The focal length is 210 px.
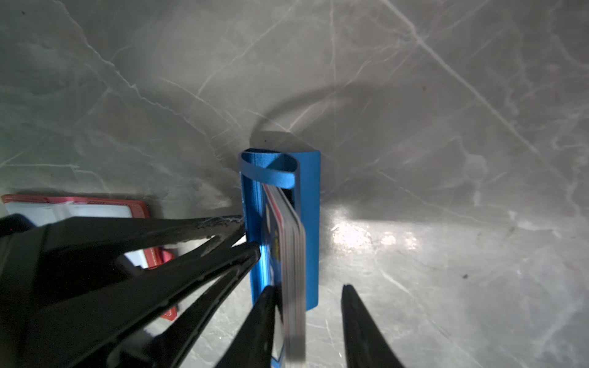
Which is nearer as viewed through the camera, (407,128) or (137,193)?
(407,128)

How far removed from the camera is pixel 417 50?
0.324ft

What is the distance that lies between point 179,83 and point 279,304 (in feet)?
0.43

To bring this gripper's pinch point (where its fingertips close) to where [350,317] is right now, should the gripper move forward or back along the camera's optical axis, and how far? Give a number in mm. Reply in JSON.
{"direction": "back", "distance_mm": 17}

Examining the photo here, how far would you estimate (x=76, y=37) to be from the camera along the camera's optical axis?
135mm

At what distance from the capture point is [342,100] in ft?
0.37

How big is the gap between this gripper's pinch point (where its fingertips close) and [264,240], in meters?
0.03

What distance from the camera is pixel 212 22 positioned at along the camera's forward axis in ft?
0.38

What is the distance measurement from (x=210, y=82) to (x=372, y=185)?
112 millimetres

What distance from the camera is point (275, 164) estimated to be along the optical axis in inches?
4.71

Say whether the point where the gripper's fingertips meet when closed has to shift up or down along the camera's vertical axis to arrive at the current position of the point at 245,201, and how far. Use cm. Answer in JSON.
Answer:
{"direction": "up", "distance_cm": 3.9}

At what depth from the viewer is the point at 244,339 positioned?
65mm

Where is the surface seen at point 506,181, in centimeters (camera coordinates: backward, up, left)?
(-10.5, -0.1, -10.4)

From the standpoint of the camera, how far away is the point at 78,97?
0.482 ft

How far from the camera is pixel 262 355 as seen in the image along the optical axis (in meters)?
0.07

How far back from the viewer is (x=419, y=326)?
5.42 inches

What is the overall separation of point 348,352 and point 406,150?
9.3cm

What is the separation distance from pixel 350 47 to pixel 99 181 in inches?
8.16

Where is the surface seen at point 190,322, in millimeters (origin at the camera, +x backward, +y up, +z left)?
(-96, -62, 52)

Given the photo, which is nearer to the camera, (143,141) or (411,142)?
(411,142)

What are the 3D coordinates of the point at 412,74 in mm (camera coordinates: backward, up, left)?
(-102, 48, -54)

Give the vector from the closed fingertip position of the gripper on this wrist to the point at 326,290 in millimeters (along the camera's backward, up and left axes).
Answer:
(-51, -22, -16)

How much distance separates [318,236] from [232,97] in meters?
0.10

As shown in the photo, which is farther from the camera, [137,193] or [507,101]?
[137,193]

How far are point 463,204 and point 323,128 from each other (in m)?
0.09
